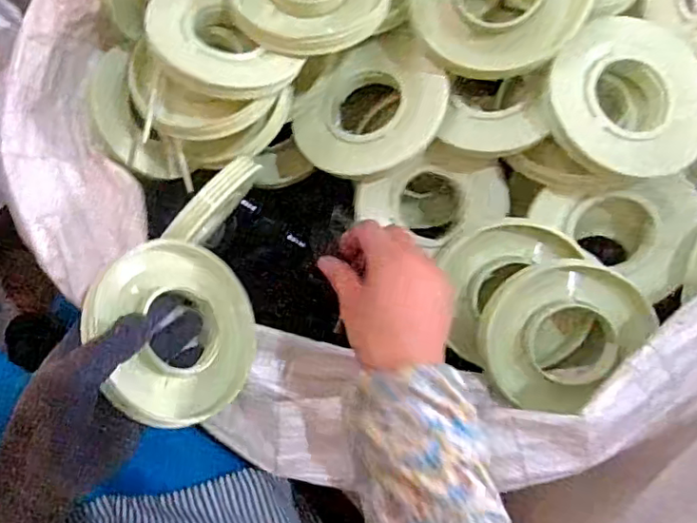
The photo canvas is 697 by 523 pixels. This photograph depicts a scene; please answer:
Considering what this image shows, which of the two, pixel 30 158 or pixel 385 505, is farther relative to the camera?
pixel 30 158

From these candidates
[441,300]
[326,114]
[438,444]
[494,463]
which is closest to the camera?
[438,444]

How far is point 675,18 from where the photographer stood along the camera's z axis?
60.9 centimetres

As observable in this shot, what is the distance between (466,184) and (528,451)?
0.23 meters

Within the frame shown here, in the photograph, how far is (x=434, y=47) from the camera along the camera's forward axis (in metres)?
0.52

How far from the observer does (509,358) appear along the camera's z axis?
0.53m

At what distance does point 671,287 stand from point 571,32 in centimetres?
22.3

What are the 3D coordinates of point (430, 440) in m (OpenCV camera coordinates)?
(0.045, 0.109, 0.369)

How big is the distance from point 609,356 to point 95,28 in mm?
513

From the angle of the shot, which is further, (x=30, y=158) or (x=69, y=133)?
(x=69, y=133)

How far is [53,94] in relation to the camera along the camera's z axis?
1.558ft

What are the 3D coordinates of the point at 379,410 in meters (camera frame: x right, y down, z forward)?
(0.016, 0.095, 0.381)

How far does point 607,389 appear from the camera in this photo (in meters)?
0.47

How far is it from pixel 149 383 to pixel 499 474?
0.878 feet

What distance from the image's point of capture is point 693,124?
525 mm

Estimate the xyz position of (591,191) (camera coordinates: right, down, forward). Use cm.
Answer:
(19.1, -5.6, 54.1)

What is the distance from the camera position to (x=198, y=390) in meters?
0.41

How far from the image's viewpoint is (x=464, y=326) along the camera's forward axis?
53.1cm

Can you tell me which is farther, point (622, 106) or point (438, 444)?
point (622, 106)

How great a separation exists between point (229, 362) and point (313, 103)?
0.809ft

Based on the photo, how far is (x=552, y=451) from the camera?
45.8 cm

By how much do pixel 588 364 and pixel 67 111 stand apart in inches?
19.59

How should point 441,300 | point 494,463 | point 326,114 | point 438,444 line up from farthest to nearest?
1. point 326,114
2. point 494,463
3. point 441,300
4. point 438,444
